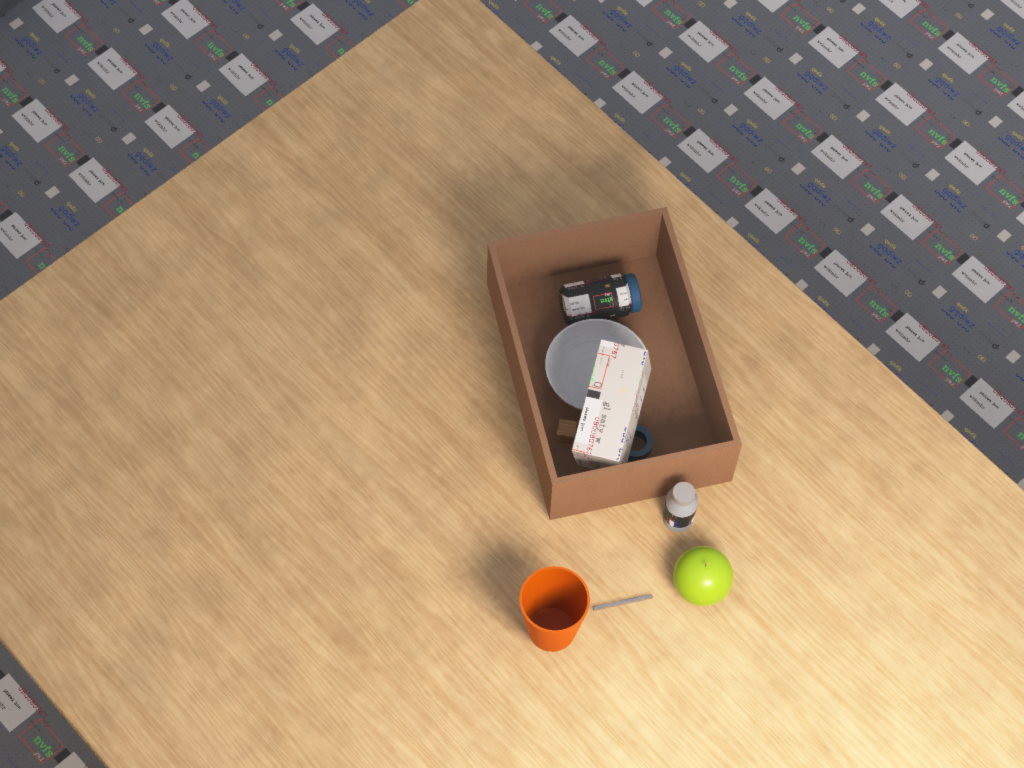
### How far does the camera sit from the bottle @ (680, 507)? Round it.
2.7 meters

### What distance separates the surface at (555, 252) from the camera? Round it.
2.8 meters

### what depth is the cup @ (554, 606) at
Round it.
2.7 meters

